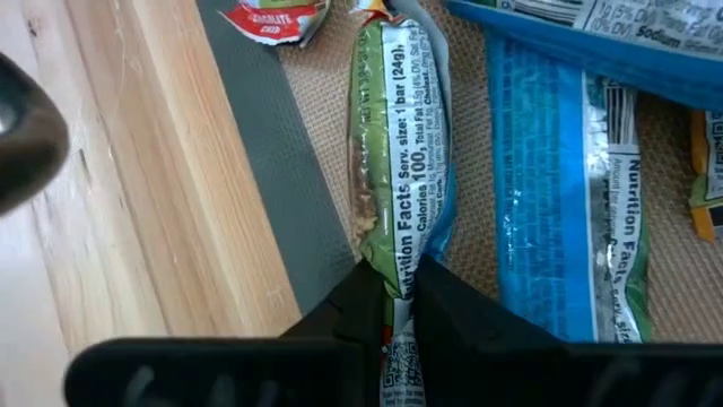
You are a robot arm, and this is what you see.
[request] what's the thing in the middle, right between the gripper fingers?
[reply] a wrapped snack bar
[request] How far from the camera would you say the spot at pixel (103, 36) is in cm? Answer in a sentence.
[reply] In this image, the depth of the spot at pixel (103, 36) is roughly 15.8cm.
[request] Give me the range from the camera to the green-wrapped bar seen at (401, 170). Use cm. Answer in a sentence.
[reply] Looking through the camera, the green-wrapped bar seen at (401, 170) is about 8.2cm away.
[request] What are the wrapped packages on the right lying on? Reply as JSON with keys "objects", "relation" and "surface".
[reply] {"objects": "wrapped packages", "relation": "on", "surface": "tan woven surface"}
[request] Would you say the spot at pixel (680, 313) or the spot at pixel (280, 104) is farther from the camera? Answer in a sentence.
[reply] Measured from the camera, the farther of the spot at pixel (680, 313) and the spot at pixel (280, 104) is the spot at pixel (280, 104).
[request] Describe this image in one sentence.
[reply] A black gripper is over a green-and-white wrapped snack bar lying on a tan woven surface with a grey border, with other wrapped packages around it and light wood to the left.
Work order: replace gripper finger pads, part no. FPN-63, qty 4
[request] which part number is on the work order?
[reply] FPN-63
